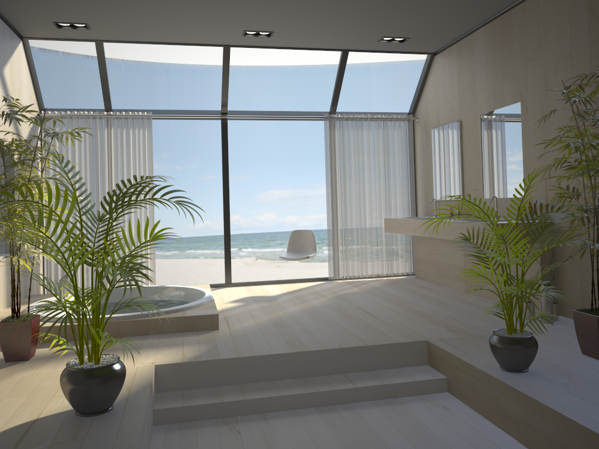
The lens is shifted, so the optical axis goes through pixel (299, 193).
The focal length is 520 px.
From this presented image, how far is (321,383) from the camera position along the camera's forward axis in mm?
3300

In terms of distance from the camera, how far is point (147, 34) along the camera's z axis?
5.29 meters

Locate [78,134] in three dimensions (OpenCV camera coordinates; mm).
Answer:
(-1633, -437, 3819)

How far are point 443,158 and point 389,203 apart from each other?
97 cm

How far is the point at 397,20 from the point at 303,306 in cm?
293

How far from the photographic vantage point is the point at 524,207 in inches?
120

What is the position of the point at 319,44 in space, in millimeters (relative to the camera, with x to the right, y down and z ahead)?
(225, -1663, 5765)

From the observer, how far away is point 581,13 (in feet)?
13.0

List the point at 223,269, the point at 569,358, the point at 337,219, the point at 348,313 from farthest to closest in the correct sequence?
the point at 223,269
the point at 337,219
the point at 348,313
the point at 569,358

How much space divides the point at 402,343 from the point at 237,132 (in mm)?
13685

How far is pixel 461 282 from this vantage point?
5.51 meters

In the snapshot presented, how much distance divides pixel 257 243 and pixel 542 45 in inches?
513

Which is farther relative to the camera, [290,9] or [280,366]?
[290,9]

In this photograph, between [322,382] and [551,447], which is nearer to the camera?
[551,447]

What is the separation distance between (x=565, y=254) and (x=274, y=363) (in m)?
2.52

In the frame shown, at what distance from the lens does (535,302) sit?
4336mm

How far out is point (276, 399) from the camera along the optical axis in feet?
10.2

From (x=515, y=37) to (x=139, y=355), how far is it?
4.14 metres

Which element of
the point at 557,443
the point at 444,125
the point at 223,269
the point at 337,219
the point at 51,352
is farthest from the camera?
the point at 223,269

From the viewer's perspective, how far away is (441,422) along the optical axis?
287 centimetres

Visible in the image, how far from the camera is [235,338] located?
3804 millimetres

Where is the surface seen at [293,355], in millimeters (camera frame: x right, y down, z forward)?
(-37, 1063, 3402)

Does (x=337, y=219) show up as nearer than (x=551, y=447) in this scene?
No
